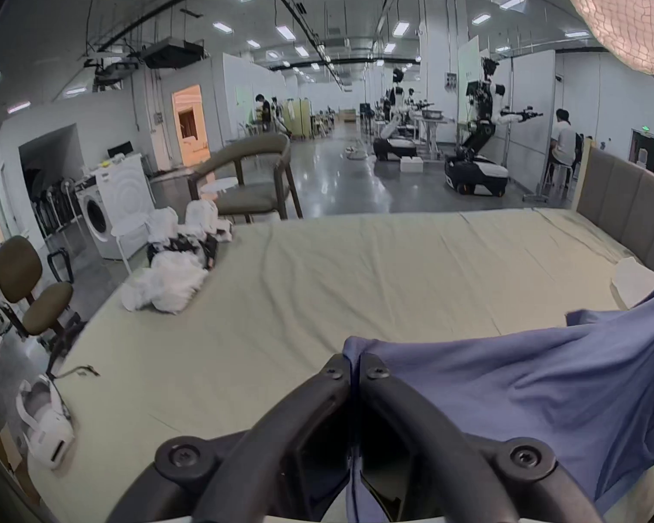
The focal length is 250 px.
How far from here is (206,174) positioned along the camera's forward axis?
136.0 centimetres

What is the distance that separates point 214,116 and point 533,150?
7077 millimetres

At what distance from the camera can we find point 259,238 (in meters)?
0.843

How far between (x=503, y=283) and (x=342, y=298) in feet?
1.350

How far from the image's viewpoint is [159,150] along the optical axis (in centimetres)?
548.9

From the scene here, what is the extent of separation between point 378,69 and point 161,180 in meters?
6.438

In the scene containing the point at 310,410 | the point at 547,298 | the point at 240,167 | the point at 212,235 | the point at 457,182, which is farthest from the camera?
the point at 457,182

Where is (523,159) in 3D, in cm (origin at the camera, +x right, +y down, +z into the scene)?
(243.9, -127.7, 220.7)

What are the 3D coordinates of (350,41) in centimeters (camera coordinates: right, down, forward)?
(47.8, -635.7, 511.0)

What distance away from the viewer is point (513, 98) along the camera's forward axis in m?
2.069

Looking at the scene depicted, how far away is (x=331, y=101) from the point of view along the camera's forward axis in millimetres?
6067

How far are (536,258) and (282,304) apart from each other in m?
0.749

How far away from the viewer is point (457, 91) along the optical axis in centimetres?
394.8

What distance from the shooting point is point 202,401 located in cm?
36.3

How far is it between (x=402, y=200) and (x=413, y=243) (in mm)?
1767

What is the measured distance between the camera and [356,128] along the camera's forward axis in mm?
6039

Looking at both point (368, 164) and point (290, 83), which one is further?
point (290, 83)

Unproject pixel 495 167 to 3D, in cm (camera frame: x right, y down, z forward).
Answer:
(180.1, -101.5, 207.5)

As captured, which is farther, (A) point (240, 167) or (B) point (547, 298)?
(A) point (240, 167)

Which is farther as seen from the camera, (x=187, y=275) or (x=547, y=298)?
(x=187, y=275)

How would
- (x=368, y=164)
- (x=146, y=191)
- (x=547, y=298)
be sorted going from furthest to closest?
(x=368, y=164) > (x=146, y=191) > (x=547, y=298)

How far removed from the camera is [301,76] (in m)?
5.805

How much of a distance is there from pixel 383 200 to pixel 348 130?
4.805m
